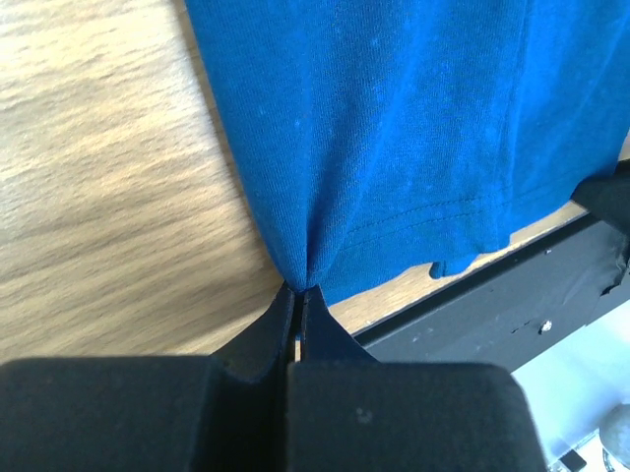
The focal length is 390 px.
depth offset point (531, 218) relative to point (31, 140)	11.6 cm
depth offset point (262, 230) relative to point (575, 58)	-3.6 cm
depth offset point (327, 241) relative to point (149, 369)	10.0 cm
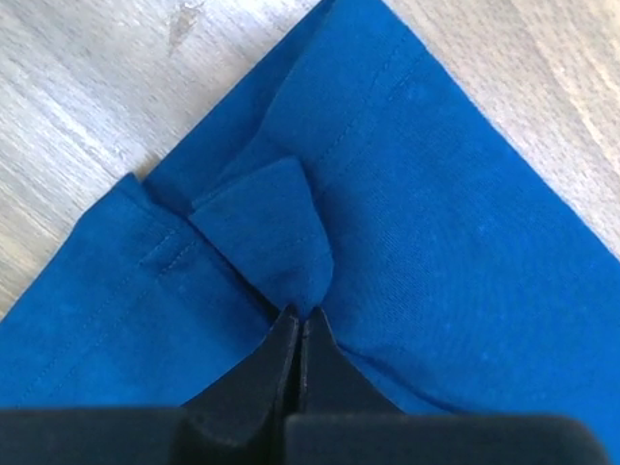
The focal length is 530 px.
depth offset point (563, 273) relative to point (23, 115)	2.4 cm
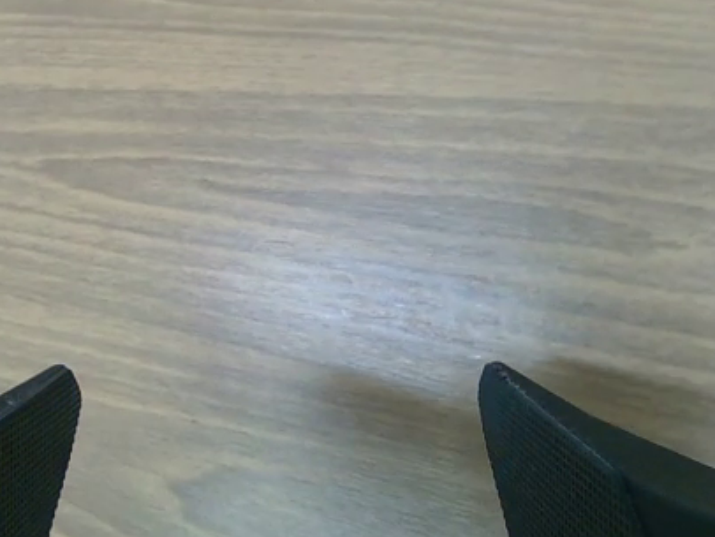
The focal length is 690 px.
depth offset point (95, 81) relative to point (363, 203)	4.3 cm
